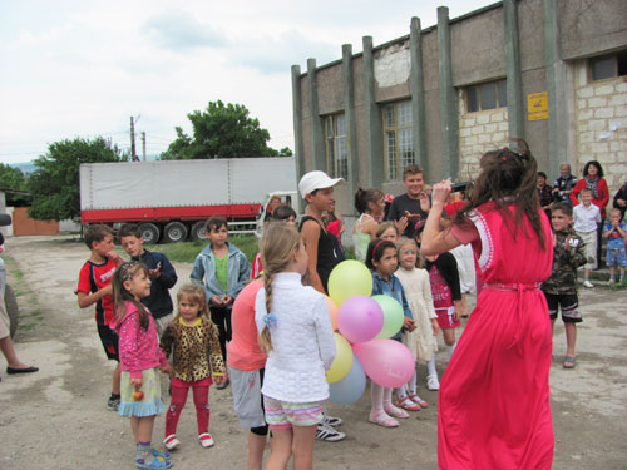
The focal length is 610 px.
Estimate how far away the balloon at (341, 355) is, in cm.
384.0
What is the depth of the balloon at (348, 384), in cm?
401.2
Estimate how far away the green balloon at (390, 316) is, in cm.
432.4
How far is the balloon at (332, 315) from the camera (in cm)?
411.5
